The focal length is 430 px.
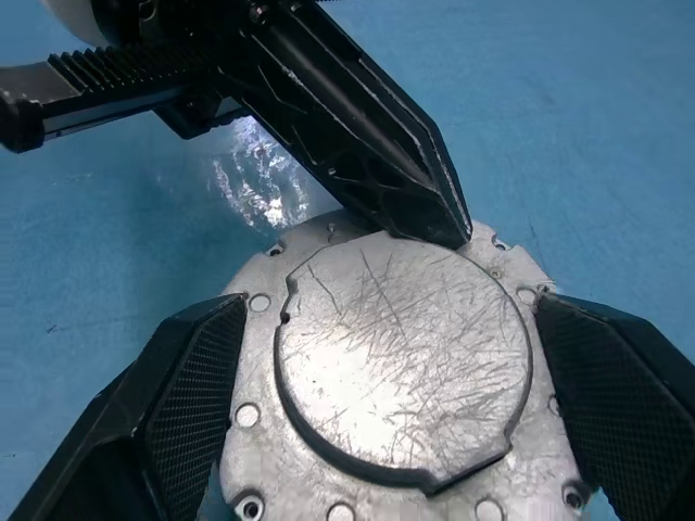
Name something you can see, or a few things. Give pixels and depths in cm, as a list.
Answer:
- lid [401,370]: 8.7 cm

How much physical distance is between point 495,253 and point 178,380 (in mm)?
77

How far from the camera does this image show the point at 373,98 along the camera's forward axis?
96 millimetres

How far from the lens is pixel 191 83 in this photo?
0.331 feet

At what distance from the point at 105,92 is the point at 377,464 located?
0.09 meters

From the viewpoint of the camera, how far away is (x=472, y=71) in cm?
21.6

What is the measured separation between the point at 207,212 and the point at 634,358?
149 millimetres

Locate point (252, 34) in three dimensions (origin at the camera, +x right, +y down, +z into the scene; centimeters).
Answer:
(-2.0, -5.1, 9.5)

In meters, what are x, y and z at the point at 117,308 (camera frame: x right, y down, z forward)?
(-0.077, 0.016, 0.147)

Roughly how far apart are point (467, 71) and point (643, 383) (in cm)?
19.1

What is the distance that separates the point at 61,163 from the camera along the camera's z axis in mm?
178

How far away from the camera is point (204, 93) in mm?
106

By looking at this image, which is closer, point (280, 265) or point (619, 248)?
point (280, 265)

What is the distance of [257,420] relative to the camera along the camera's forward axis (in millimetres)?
84

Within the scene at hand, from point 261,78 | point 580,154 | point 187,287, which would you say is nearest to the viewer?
point 261,78

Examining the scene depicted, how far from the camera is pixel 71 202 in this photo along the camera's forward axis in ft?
0.55

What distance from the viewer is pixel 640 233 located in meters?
0.17

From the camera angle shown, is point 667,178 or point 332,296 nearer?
point 332,296
